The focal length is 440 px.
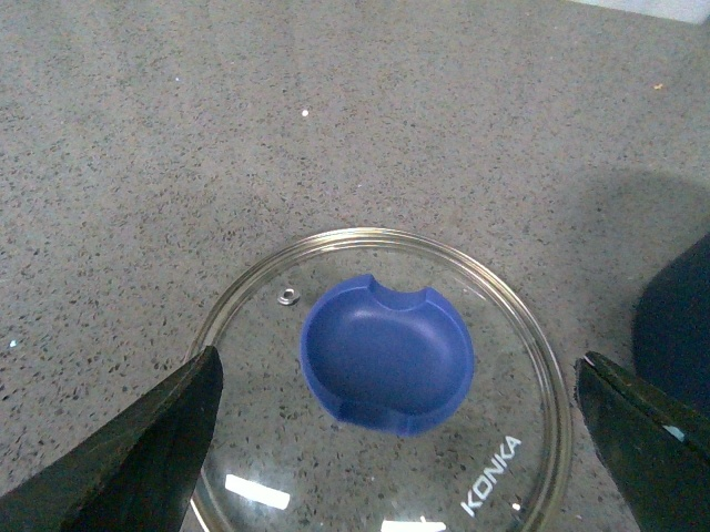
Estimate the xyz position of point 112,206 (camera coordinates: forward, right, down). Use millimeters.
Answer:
(246, -135, -37)

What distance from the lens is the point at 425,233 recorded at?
256 millimetres

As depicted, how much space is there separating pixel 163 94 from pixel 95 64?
6.3 centimetres

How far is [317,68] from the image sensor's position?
13.47 inches

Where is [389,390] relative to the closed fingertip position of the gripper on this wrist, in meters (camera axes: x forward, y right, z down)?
(0.053, 0.004, 0.020)

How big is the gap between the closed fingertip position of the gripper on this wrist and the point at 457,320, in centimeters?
6.7

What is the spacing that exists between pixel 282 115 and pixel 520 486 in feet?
0.86

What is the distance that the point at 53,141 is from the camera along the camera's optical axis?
0.27 metres

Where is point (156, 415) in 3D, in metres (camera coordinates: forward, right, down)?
(0.075, -0.034, 0.024)

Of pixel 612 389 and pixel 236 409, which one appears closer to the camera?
pixel 612 389

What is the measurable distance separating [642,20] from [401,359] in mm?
487

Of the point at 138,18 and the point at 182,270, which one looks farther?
the point at 138,18

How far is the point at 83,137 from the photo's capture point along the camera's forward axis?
0.28 m

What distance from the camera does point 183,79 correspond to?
1.046 feet

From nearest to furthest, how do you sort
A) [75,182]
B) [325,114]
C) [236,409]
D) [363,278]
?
[363,278] < [236,409] < [75,182] < [325,114]

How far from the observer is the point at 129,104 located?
0.30 metres

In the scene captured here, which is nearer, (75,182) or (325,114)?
(75,182)

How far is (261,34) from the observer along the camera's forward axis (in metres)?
0.36

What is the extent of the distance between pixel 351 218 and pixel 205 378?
17.7cm

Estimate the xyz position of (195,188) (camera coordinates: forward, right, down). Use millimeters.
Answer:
(260, -93, -49)

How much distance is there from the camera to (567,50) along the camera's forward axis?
1.301 feet

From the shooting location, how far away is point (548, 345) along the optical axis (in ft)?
0.73

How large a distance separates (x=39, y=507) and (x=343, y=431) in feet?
0.46

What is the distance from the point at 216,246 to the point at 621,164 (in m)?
0.28

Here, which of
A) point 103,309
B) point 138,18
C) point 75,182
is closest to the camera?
point 103,309

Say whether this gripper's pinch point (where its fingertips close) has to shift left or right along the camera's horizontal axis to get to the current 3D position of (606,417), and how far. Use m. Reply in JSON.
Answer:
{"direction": "right", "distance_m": 0.043}

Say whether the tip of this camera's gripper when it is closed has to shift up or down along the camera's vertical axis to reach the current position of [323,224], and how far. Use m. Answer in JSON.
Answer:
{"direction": "up", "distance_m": 0.049}
